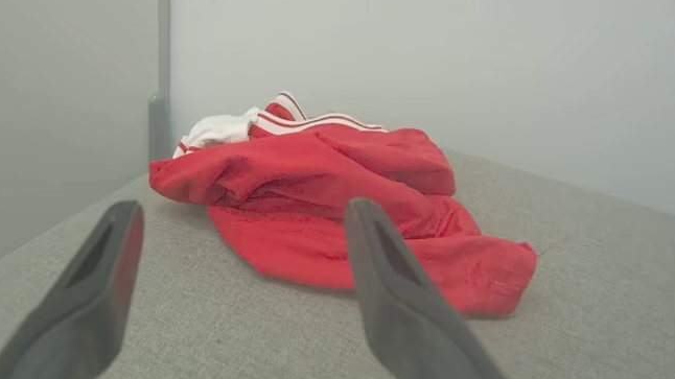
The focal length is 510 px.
Q1. How far away from the viewer does pixel 96,91 sit?
a) 30.8in
b) 51.4in
A1. a)

Q2. what's the real distance pixel 634,281 to pixel 168,357
a) 22.3in
b) 12.2in
A2. b)

Q3. Tell me if pixel 528,37 is nearer to the camera than 10in.
a) No
b) Yes
A3. a)

